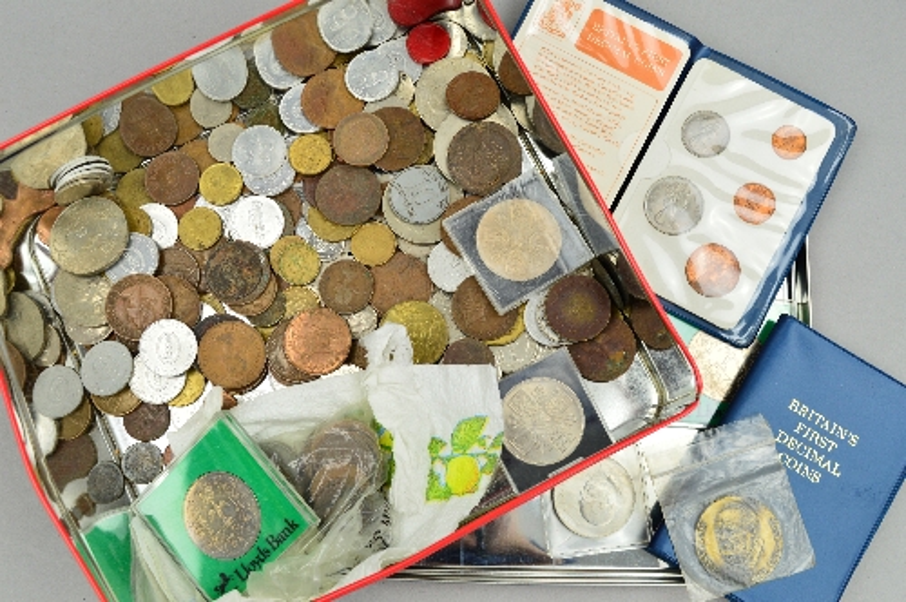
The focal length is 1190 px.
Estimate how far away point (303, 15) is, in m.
0.511
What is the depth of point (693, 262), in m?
0.543
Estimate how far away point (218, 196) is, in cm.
52.9
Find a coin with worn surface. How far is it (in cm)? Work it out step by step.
Pixel: (738, 541)
Opposite edges: (720, 497), (758, 582)
Span in the image = sqrt((758 - 720)**2 + (582 - 497)**2) = 93 px
Real span ~ 4.1 cm
Distance = focal length * real span / span in the image = 1190 * 4.1 / 93 = 52.5 cm
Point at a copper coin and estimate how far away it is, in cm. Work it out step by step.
Pixel: (484, 158)
Opposite edges: (450, 173), (517, 144)
Span in the image = sqrt((517 - 450)**2 + (173 - 144)**2) = 73 px
Real span ~ 3.2 cm
Distance = focal length * real span / span in the image = 1190 * 3.2 / 73 = 52.2 cm
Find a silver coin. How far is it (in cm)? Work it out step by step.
Pixel: (542, 421)
Opposite edges: (539, 378), (544, 465)
Span in the image = sqrt((544 - 539)**2 + (465 - 378)**2) = 87 px
Real span ~ 3.6 cm
Distance = focal length * real span / span in the image = 1190 * 3.6 / 87 = 49.2 cm
